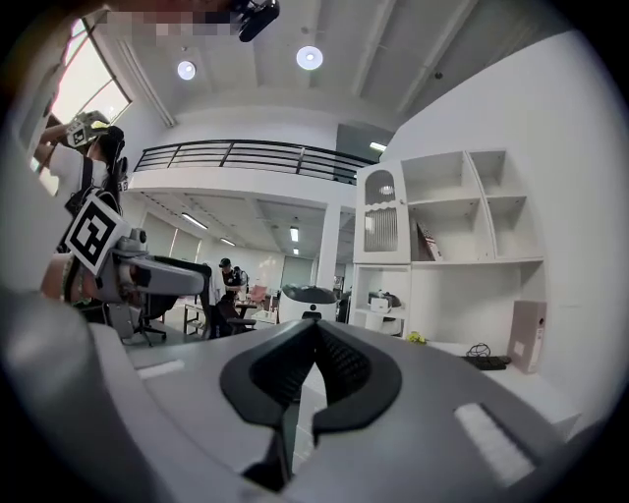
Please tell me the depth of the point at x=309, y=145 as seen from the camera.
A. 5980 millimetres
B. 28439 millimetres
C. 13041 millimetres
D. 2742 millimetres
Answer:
D
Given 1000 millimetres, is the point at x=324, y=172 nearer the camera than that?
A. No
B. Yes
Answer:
A
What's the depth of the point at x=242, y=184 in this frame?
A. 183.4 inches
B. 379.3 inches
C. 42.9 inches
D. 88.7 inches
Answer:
D
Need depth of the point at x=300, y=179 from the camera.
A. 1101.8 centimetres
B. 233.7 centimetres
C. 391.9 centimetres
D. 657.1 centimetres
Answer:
B
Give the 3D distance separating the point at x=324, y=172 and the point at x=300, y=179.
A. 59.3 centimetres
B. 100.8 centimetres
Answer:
A
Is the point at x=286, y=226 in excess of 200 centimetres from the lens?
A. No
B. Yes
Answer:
B
